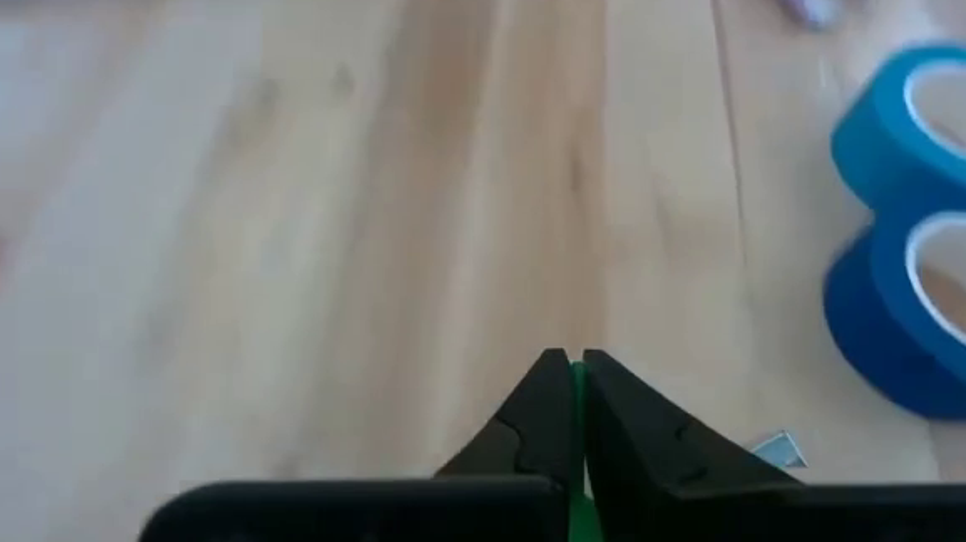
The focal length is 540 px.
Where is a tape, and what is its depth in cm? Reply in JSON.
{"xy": [946, 278], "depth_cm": 16.6}
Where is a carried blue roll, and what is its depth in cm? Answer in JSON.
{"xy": [953, 121], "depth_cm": 18.9}
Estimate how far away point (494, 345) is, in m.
0.149
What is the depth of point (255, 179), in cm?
17.1
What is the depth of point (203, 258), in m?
0.158
